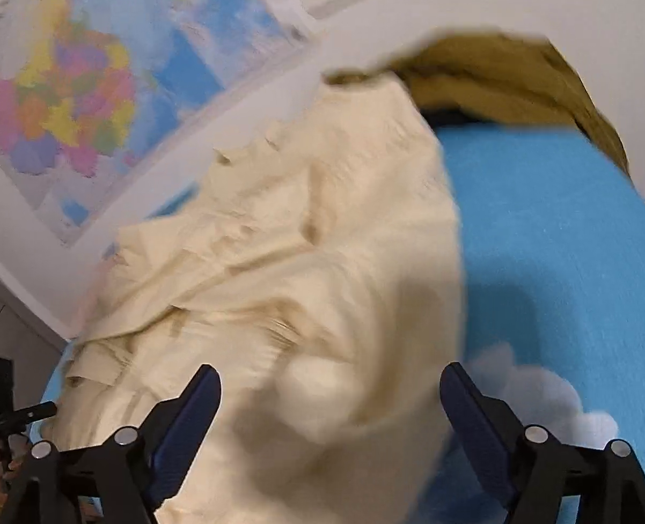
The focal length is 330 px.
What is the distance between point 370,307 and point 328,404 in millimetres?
56

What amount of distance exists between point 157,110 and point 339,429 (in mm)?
560

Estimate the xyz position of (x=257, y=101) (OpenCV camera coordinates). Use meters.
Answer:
(-0.095, -0.239, 0.445)

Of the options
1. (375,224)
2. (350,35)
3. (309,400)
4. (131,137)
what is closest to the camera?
(309,400)

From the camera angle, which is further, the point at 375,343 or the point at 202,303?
the point at 202,303

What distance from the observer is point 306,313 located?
0.611 ft

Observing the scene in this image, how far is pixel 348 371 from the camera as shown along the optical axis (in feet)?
0.50

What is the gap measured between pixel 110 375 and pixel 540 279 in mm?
393

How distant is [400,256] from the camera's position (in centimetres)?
18.5

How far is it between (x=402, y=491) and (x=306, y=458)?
0.05 m

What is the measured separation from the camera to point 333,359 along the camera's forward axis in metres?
0.16

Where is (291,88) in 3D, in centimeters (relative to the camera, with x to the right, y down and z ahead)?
(-4.4, -24.6, 42.2)

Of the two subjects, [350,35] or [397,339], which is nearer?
[397,339]

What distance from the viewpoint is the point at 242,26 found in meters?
0.36

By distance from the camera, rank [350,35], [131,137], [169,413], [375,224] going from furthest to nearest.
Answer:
[131,137] > [350,35] > [375,224] > [169,413]

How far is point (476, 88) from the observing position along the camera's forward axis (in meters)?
0.27

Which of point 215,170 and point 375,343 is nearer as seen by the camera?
point 375,343

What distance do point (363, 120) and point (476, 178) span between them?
0.10 meters

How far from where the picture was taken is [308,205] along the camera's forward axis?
0.887 ft

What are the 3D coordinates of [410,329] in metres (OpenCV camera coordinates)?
(0.043, 0.032, 0.155)

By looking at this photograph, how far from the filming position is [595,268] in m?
0.12

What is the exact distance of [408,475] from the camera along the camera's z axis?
0.343 ft

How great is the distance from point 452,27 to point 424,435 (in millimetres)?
440
